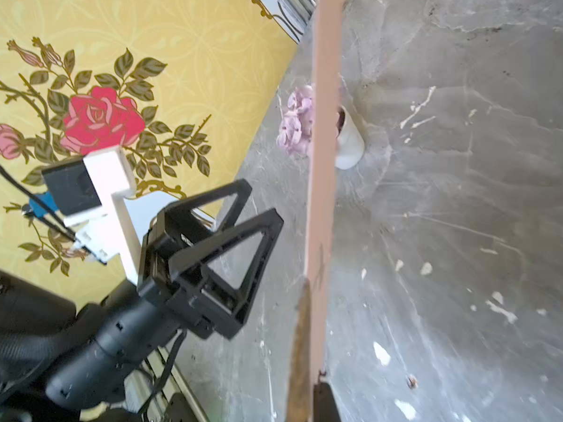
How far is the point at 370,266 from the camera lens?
34.7 centimetres

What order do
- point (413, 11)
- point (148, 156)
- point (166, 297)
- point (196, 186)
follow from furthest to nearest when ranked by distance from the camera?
point (196, 186) → point (148, 156) → point (413, 11) → point (166, 297)

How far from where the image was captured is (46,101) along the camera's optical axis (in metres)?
0.52

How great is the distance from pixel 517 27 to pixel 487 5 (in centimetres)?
6.1

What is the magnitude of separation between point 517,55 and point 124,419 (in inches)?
22.15

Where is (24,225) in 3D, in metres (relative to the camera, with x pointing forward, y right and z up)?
(0.530, -0.399, -0.023)

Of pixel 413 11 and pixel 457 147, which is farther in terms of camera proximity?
pixel 413 11

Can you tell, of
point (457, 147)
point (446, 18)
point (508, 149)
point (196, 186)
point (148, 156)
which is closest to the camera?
point (508, 149)

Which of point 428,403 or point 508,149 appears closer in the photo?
point 428,403

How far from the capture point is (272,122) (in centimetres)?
63.1

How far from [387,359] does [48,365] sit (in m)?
0.27

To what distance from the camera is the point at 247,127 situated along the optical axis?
0.72 metres

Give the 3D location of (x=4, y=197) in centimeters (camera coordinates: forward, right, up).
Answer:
(51.1, -41.2, 1.8)

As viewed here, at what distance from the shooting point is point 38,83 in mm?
512

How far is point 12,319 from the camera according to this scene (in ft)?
0.69

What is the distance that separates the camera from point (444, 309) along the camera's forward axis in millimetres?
275

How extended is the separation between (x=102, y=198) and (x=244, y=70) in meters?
0.58

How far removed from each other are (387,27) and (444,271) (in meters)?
0.39

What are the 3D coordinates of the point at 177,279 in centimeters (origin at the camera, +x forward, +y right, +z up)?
(20.3, -6.4, -4.0)

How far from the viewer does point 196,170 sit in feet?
2.21

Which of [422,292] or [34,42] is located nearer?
[422,292]

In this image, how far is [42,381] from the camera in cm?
23.5
